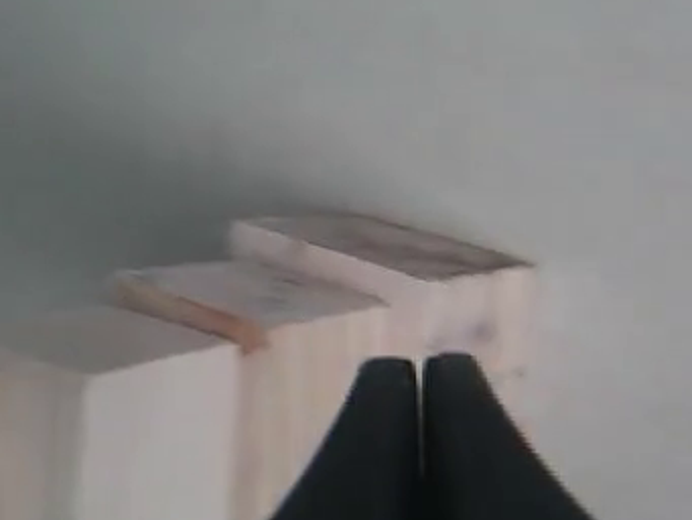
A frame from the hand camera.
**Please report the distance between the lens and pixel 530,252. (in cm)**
36.3 centimeters

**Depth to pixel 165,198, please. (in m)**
0.462 meters

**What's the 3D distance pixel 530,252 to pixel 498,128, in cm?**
4.7 centimeters

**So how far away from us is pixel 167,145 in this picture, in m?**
0.458 meters

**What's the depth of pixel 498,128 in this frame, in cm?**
36.6 centimeters

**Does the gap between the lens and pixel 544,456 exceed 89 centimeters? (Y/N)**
N

